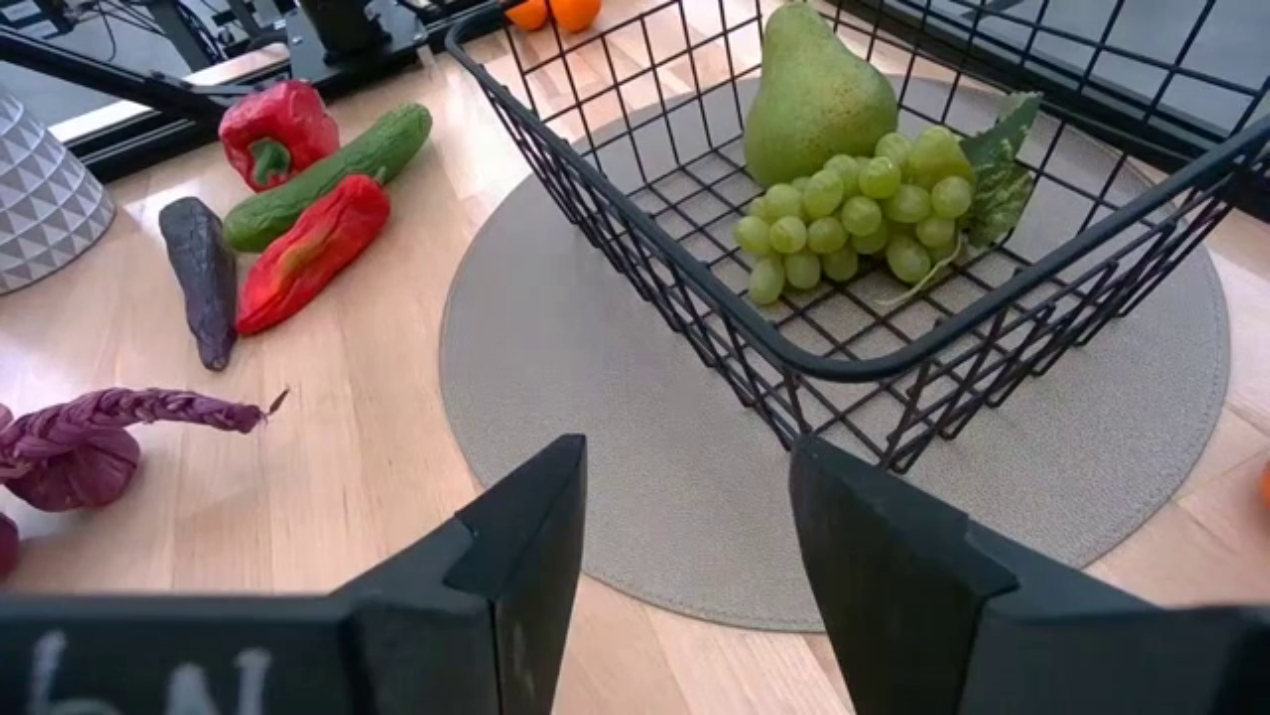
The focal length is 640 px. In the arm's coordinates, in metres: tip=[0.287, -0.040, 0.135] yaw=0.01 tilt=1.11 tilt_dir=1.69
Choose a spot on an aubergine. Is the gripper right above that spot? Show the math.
Aubergine: pixel (201, 257)
Where the gripper would land: (764, 685)
Gap right in the image: about -0.313 m
Gap up in the image: about 0.255 m
Image right, in the arm's axes = (cos(yaw), sin(yaw)) = (cos(0.01), sin(0.01)) = (1.000, 0.010)
Image up, in the arm's axes = (-sin(yaw), cos(yaw)) = (-0.010, 1.000)
Move = gap right * image right + gap up * image up = -0.313 * (1.000, 0.010) + 0.255 * (-0.010, 1.000) = (-0.316, 0.252) m
Goal = tip + move = (0.287, -0.040) + (-0.316, 0.252) = (-0.029, 0.212) m
Length of the move = sqrt((-0.316)^2 + 0.252^2) = 0.404 m
Lined up (within 0.02 m)? 0.404 >= 0.02, so no
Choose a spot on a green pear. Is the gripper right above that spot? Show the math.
Green pear: pixel (826, 110)
Where the gripper would land: (764, 685)
Gap right in the image: about 0.061 m
Gap up in the image: about 0.214 m
Image right, in the arm's axes = (cos(yaw), sin(yaw)) = (cos(0.01), sin(0.01)) = (1.000, 0.010)
Image up, in the arm's axes = (-sin(yaw), cos(yaw)) = (-0.010, 1.000)
Move = gap right * image right + gap up * image up = 0.061 * (1.000, 0.010) + 0.214 * (-0.010, 1.000) = (0.059, 0.215) m
Goal = tip + move = (0.287, -0.040) + (0.059, 0.215) = (0.346, 0.175) m
Length of the move = sqrt(0.059^2 + 0.215^2) = 0.223 m
Lined up (within 0.02 m)? 0.223 >= 0.02, so no
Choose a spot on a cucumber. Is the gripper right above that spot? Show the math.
Cucumber: pixel (381, 149)
Where the gripper would land: (764, 685)
Gap right in the image: about -0.215 m
Gap up in the image: about 0.344 m
Image right, in the arm's axes = (cos(yaw), sin(yaw)) = (cos(0.01), sin(0.01)) = (1.000, 0.010)
Image up, in the arm's axes = (-sin(yaw), cos(yaw)) = (-0.010, 1.000)
Move = gap right * image right + gap up * image up = -0.215 * (1.000, 0.010) + 0.344 * (-0.010, 1.000) = (-0.218, 0.342) m
Goal = tip + move = (0.287, -0.040) + (-0.218, 0.342) = (0.069, 0.302) m
Length of the move = sqrt((-0.218)^2 + 0.342^2) = 0.406 m
Lined up (within 0.02 m)? 0.406 >= 0.02, so no
